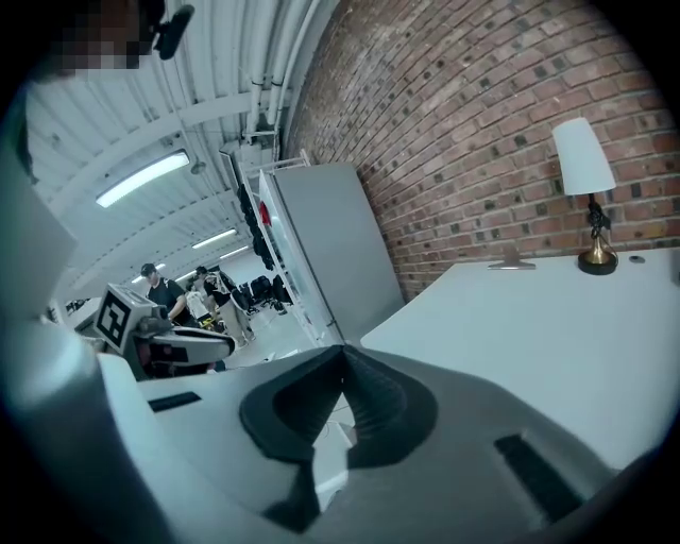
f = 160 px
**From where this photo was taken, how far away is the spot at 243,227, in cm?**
408.2

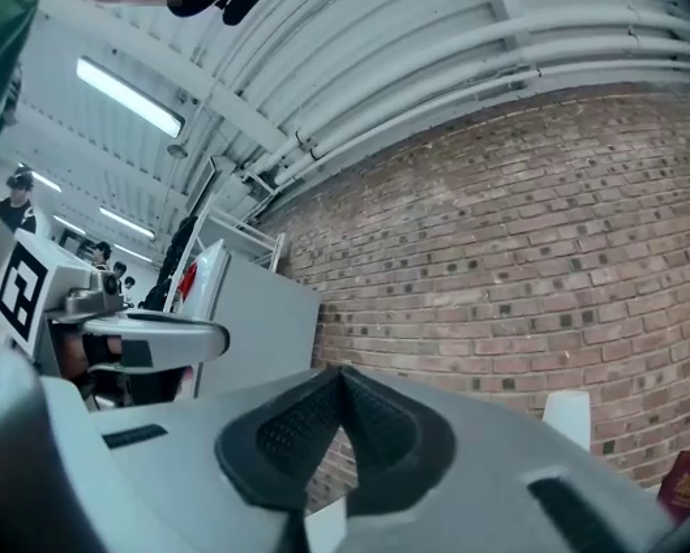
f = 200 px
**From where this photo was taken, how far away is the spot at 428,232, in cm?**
84.1

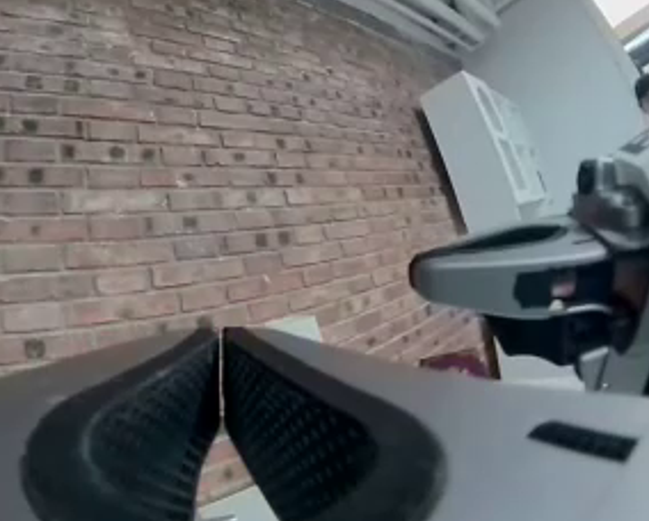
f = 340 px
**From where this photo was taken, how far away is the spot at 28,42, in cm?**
51.0

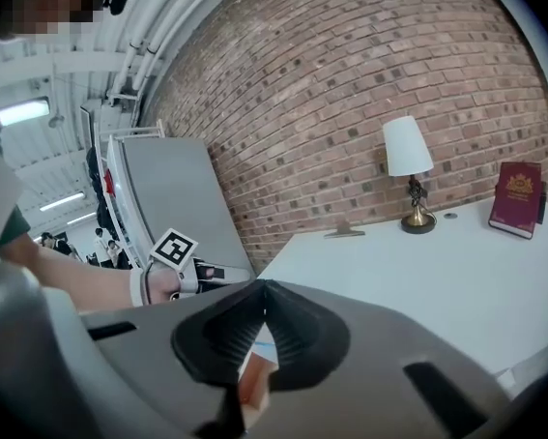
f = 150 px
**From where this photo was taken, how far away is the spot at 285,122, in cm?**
62.3

